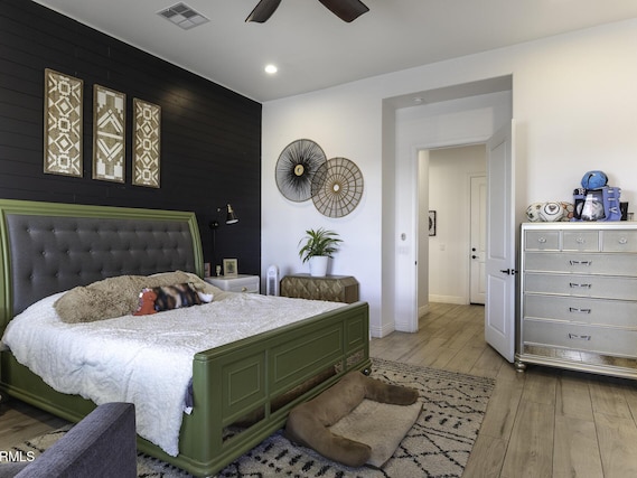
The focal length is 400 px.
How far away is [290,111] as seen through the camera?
17.2 ft

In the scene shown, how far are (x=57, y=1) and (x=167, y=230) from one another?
6.63 feet

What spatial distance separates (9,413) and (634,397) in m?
4.33

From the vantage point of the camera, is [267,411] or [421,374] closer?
[267,411]

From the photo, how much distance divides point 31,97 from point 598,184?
4.54 meters

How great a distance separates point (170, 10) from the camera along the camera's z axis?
3207 millimetres

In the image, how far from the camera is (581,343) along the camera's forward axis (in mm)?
3248

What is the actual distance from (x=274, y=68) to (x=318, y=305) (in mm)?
2690

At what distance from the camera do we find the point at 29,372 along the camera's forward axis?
2554mm

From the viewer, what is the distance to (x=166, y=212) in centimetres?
402

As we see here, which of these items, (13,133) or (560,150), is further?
(560,150)

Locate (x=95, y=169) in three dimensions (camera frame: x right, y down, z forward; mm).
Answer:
(-1941, -605, 3471)

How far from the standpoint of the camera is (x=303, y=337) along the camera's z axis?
2.49 m

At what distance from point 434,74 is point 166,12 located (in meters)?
2.65

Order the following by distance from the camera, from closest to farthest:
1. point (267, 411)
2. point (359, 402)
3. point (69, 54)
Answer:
point (267, 411)
point (359, 402)
point (69, 54)

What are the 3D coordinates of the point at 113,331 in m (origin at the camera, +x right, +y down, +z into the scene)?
(-1.18, 0.54, 2.30)

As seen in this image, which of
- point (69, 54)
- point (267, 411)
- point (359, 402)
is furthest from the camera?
point (69, 54)

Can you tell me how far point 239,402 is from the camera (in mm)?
1966

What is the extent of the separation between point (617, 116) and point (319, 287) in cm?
320

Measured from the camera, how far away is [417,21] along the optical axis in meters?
3.41

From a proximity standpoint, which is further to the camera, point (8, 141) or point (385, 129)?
point (385, 129)

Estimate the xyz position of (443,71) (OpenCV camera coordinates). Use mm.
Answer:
(1299, -1742, 4181)

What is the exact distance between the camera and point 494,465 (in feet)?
6.73
